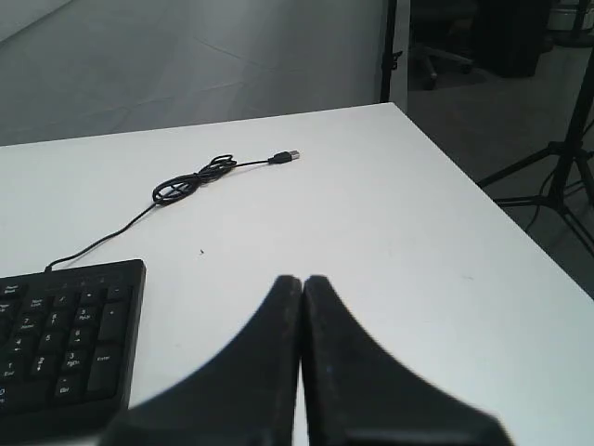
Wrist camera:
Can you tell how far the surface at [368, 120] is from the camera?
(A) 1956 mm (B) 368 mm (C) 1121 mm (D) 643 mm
(D)
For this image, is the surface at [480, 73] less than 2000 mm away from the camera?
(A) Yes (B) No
(B)
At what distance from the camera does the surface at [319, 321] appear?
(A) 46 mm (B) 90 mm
(B)
